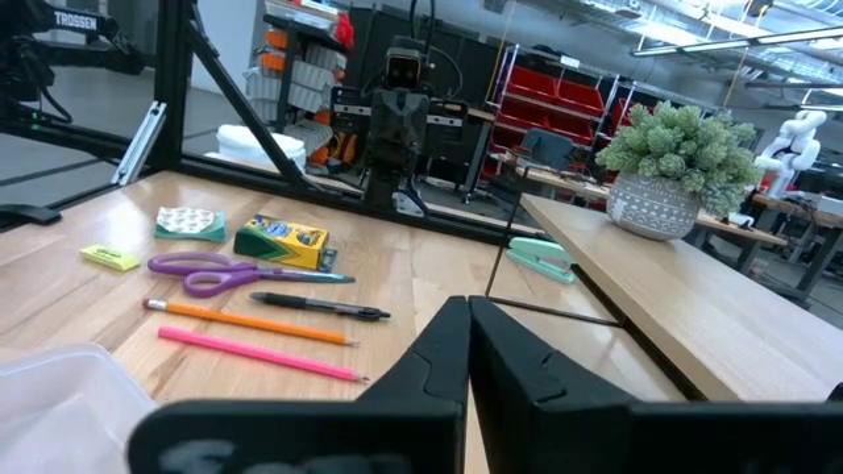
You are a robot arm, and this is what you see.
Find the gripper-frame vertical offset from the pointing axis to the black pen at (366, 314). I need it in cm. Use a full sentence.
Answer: In the gripper's own frame, the vertical correction needed to align with the black pen at (366, 314) is 17.0 centimeters down.
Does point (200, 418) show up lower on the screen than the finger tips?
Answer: Yes.
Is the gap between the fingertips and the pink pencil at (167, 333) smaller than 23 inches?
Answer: Yes
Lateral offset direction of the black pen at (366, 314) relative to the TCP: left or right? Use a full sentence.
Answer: Relative to the gripper, the black pen at (366, 314) is on the left.
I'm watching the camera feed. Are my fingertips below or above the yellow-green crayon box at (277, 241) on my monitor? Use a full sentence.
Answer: The fingertips appear below the yellow-green crayon box at (277, 241) in the 2D image.
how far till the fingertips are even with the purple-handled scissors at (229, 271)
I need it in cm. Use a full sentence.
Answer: Counting only the direction the gripper points, the purple-handled scissors at (229, 271) is ahead of the jaw tips by 30.0 centimeters.
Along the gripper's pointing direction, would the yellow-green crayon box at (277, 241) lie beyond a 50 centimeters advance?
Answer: No
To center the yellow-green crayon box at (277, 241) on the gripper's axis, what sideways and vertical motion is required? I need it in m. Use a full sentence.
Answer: To center the yellow-green crayon box at (277, 241) on the tool axis, the gripper moves 0.181 meters to the left and 0.121 meters down.
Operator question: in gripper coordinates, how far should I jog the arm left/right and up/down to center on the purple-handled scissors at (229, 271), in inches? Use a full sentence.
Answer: The sideways and vertical offset from the gripper's axis to the purple-handled scissors at (229, 271) is 8.3 inches to the left and 5.1 inches down.
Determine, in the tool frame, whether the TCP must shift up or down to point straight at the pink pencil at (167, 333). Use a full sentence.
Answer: To aim directly at the pink pencil at (167, 333), the end effector must shift, in its own frame, down.
